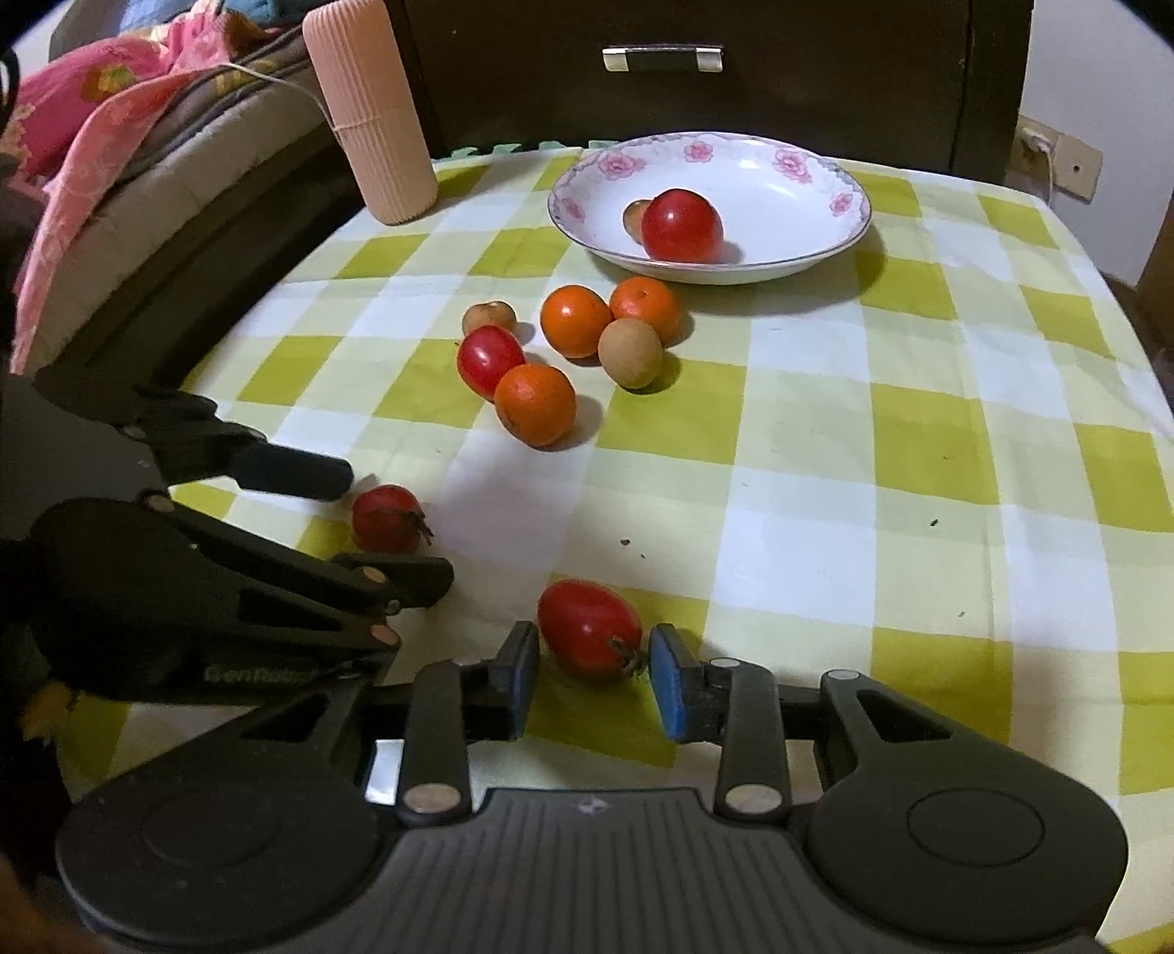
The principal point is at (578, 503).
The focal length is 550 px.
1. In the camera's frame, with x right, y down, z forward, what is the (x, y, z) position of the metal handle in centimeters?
(5.4, -32.8, 29.1)
